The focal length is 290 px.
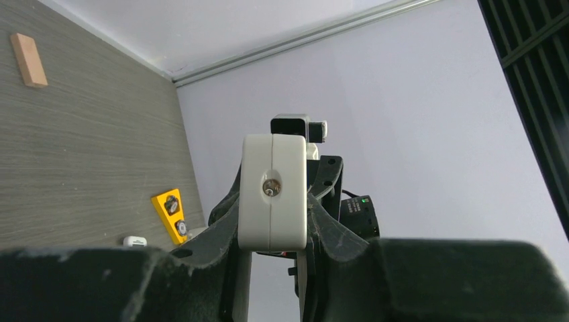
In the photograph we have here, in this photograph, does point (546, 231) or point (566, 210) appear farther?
point (566, 210)

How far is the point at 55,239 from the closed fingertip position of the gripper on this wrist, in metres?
0.422

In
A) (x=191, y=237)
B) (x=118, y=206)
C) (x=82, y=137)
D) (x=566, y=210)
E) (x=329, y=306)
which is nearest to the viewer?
(x=329, y=306)

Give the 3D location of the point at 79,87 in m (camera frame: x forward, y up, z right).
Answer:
(0.526, 0.136, -0.376)

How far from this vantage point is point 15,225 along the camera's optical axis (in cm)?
36.4

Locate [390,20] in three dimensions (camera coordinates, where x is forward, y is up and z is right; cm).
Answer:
(85.3, 41.9, 31.5)

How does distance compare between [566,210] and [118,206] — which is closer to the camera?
[118,206]

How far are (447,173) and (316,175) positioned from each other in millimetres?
668

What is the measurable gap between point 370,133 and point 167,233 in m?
0.599

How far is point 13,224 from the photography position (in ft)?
1.189

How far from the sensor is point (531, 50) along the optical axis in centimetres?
204.9

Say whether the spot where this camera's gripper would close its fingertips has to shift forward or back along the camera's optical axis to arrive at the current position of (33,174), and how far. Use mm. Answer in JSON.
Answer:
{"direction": "forward", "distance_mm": 253}

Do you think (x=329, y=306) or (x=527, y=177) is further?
(x=527, y=177)

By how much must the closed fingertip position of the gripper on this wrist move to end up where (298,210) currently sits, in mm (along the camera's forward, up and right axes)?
(-69, 5, 7)

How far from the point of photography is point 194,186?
85.7 cm

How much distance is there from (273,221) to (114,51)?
2.440 ft

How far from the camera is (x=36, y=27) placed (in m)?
0.472

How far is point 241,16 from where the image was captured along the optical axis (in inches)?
28.84

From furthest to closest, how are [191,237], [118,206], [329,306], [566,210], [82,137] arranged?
[566,210] → [191,237] → [118,206] → [82,137] → [329,306]

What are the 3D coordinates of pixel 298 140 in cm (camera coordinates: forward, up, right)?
(8.8, 0.6, 0.4)

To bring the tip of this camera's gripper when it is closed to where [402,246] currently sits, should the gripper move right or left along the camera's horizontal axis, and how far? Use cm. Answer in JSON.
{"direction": "right", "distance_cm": 1.7}

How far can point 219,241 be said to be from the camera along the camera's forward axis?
8.3 cm

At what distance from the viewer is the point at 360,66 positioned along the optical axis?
85.8 cm

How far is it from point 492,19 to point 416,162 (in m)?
2.294

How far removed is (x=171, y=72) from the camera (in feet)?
2.930

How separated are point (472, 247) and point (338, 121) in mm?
844

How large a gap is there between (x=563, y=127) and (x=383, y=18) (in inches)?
76.29
